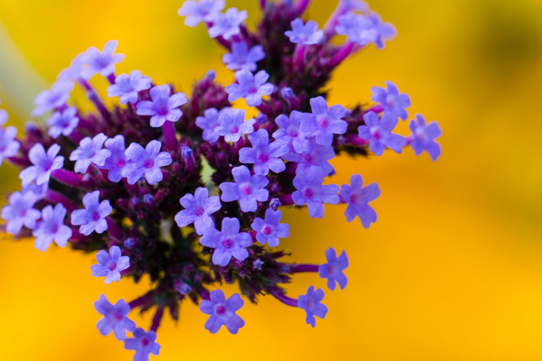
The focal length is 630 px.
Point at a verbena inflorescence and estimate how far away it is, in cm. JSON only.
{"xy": [206, 160], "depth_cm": 7.2}
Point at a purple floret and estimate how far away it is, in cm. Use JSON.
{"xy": [226, 242], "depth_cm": 6.3}
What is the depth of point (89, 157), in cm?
6.7
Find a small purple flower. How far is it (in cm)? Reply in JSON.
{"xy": [365, 28], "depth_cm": 7.7}
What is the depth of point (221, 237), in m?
0.063
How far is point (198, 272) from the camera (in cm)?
7.2
